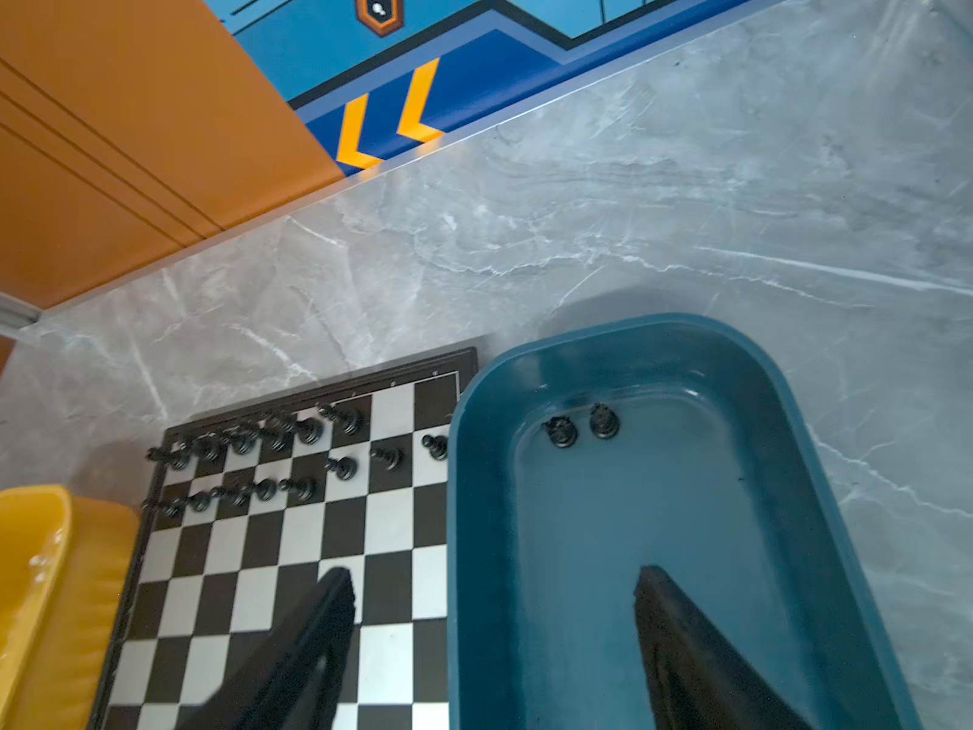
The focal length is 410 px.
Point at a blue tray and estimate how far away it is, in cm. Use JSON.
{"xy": [702, 495], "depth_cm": 22.8}
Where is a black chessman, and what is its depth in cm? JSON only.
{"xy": [345, 419], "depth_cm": 29.9}
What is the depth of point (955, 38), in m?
0.28
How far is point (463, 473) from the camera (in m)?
0.22
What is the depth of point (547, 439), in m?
0.27
